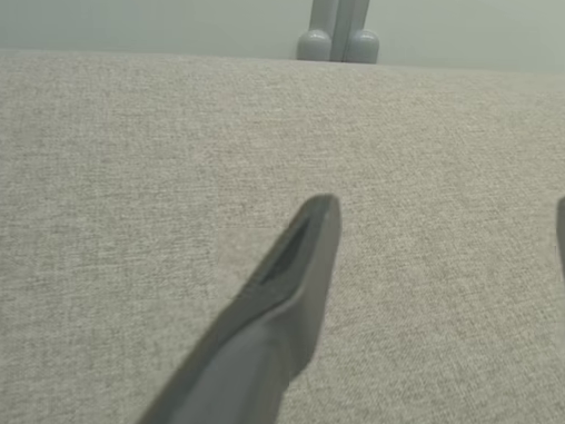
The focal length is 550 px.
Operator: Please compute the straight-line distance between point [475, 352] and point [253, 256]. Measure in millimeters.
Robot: My estimate is 82 mm.
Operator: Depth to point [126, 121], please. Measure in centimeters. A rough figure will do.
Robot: Its depth is about 25 cm.
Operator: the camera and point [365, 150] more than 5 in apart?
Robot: yep
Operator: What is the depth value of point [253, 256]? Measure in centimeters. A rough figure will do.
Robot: It's about 19 cm away.
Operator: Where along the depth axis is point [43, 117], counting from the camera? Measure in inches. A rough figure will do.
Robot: Maybe 10 in.
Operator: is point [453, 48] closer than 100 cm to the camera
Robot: yep
